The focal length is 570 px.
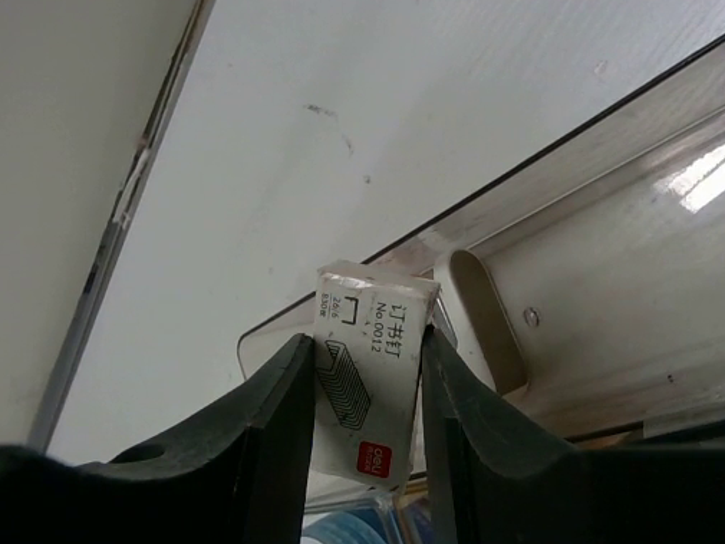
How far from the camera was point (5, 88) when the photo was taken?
0.370 m

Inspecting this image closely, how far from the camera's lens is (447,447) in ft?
0.252

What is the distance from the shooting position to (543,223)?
216 mm

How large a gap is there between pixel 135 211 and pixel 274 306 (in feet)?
0.637

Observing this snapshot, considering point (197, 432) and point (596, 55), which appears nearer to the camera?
point (197, 432)

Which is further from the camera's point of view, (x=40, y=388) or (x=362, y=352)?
(x=40, y=388)

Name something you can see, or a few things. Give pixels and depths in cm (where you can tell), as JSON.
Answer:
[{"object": "clear compartment box", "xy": [646, 251]}, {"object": "small white staple box", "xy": [366, 379], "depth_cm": 13.6}]

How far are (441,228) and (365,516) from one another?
0.120 meters

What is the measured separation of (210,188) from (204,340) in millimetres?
105

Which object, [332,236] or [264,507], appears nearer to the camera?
[264,507]

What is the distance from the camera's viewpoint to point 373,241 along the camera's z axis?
279 millimetres

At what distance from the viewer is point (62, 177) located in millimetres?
444

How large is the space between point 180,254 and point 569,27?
12.01 inches

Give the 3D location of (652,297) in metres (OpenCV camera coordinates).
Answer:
(0.100, 0.009, 0.190)

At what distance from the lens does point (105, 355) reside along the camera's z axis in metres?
0.521

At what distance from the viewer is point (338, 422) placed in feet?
0.457

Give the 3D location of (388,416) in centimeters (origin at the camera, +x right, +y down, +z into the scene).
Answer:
(0.6, 3.5, 13.6)

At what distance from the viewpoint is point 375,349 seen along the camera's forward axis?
0.441ft
